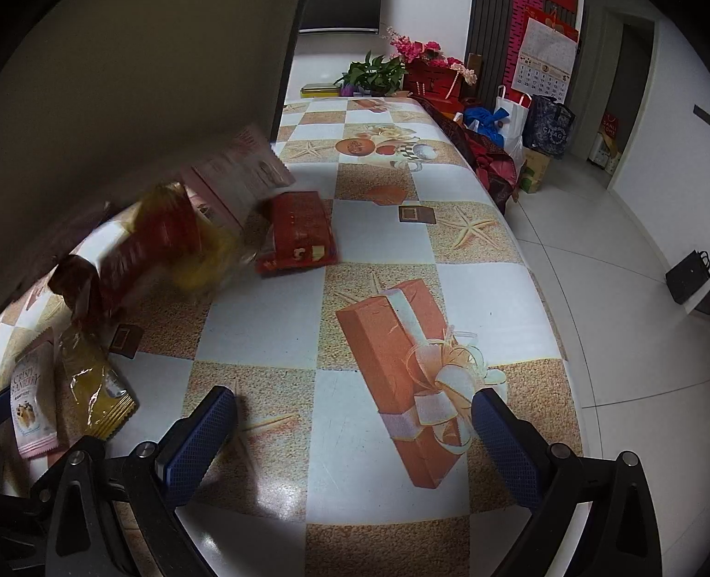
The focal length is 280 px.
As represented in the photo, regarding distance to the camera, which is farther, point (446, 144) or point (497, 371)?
point (446, 144)

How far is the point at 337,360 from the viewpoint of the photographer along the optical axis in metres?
0.119

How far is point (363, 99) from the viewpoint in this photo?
405 millimetres

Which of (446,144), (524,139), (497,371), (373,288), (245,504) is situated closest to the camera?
(245,504)

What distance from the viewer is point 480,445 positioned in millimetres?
93

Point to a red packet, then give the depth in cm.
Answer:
[300,230], 15.1 cm

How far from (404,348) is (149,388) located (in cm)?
12.4

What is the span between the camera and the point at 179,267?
0.443ft

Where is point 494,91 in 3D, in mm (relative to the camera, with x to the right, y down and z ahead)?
(703, -1015, 1064)

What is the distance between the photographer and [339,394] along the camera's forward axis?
10.9cm

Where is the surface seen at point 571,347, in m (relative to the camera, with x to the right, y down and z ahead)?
(0.708, 0.178, 0.719)

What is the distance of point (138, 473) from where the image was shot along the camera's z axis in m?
0.046

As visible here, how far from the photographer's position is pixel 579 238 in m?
1.111

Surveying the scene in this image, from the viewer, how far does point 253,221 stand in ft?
0.595

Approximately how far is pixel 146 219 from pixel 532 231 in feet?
4.438

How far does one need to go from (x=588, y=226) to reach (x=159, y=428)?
6.119 feet

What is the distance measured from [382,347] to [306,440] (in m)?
0.052

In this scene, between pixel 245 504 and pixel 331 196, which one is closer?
pixel 245 504
